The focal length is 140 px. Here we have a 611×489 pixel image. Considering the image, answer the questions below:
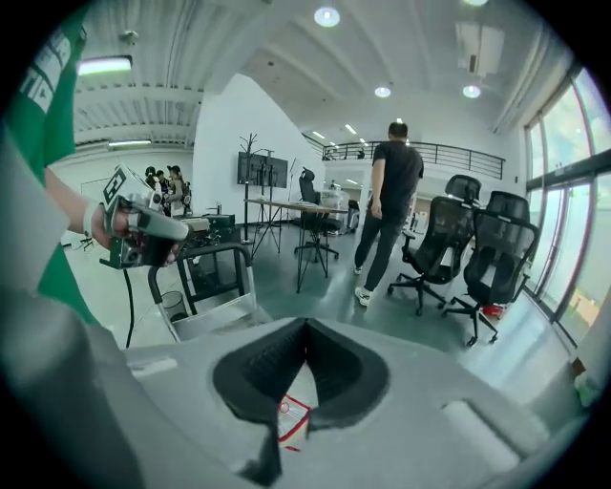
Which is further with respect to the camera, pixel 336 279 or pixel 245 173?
pixel 245 173

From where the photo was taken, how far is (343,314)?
106.3 cm

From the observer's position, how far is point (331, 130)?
5.77m

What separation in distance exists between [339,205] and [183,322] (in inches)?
128.01

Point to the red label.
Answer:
(291, 420)

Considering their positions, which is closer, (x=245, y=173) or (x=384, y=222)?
(x=384, y=222)

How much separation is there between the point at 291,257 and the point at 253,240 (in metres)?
0.94

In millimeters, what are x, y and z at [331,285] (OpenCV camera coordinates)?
(251, 391, 1449)

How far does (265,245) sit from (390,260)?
2113mm

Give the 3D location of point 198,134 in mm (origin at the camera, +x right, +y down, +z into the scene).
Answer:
(-1932, -2000, 1813)

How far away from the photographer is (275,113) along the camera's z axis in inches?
110.36

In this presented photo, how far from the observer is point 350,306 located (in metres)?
1.16

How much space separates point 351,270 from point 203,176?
3053 millimetres

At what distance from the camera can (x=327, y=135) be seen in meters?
6.04

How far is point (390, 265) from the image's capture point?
208.4 centimetres

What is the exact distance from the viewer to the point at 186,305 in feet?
3.89

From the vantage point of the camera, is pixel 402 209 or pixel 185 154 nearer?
pixel 402 209

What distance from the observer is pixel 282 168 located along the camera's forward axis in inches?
126.75
